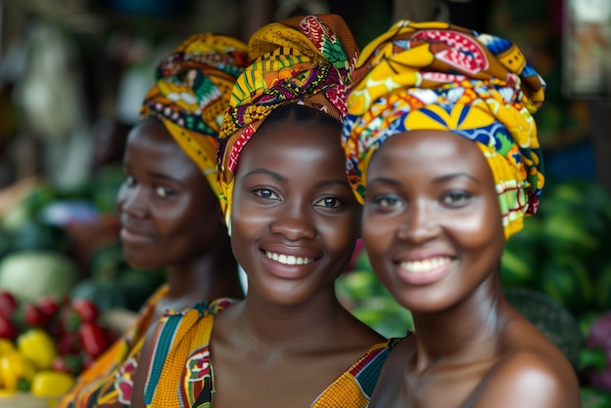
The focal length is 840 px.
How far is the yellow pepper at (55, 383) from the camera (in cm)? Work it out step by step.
Edge pixels: (31, 383), (73, 383)
True size ≈ 18.6 cm
Apparent size = 73 − 31 = 42 px
Distance = focal length × true size ÷ apparent size = 840 × 18.6 ÷ 42 = 372.0 cm
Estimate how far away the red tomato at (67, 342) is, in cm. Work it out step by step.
Edge pixels: (57, 342), (79, 342)
True size ≈ 10.8 cm
Apparent size = 79 − 57 = 22 px
Distance = focal length × true size ÷ apparent size = 840 × 10.8 ÷ 22 = 412.4 cm
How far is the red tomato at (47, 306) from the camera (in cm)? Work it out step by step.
Edge pixels: (39, 301), (54, 315)
True size ≈ 10.4 cm
Apparent size = √((54 − 39)² + (315 − 301)²) = 21 px
Distance = focal length × true size ÷ apparent size = 840 × 10.4 ÷ 21 = 416.0 cm
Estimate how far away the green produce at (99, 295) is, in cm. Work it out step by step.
Edge pixels: (71, 293), (125, 296)
True size ≈ 34.1 cm
Apparent size = √((125 − 71)² + (296 − 293)²) = 54 px
Distance = focal length × true size ÷ apparent size = 840 × 34.1 ÷ 54 = 530.4 cm
